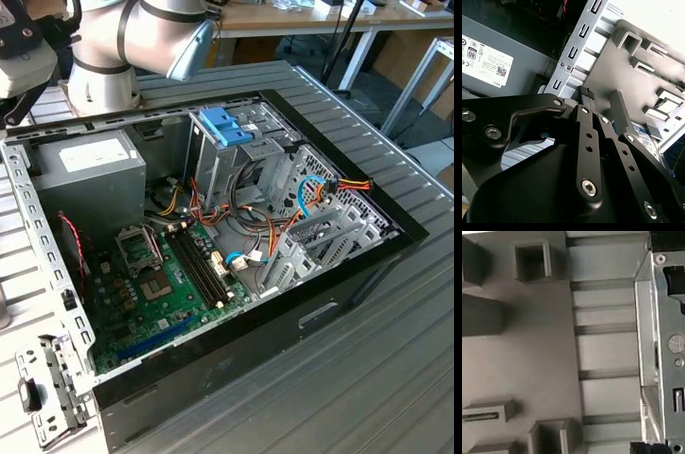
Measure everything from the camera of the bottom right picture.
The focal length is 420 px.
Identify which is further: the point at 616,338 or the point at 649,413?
the point at 616,338

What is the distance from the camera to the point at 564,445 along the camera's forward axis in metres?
0.338

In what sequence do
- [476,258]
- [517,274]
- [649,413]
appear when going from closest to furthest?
[649,413]
[517,274]
[476,258]

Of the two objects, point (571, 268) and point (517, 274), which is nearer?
point (517, 274)

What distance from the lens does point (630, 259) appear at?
369 mm

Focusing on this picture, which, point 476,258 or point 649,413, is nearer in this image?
point 649,413

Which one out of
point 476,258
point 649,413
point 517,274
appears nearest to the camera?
point 649,413

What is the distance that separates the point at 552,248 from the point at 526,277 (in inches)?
1.30

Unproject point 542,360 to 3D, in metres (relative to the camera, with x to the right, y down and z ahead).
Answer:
(-0.027, 0.015, 0.375)

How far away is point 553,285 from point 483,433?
0.464 feet

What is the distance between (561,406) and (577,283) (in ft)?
0.357

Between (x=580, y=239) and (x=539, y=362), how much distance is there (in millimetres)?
115

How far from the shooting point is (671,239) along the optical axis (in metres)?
0.199

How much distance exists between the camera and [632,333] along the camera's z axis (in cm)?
37.2

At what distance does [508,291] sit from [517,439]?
0.129 metres

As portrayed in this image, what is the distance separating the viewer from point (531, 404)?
37.8 centimetres

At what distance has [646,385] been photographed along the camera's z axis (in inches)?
14.31

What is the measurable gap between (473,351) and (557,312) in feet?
0.264

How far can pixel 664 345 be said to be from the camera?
19.9 cm

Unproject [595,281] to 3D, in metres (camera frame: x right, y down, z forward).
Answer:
(0.020, -0.055, 0.373)

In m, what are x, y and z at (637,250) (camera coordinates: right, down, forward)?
(0.057, -0.082, 0.368)

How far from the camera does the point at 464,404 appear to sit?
15.10 inches

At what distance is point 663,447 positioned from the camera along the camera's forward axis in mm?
153
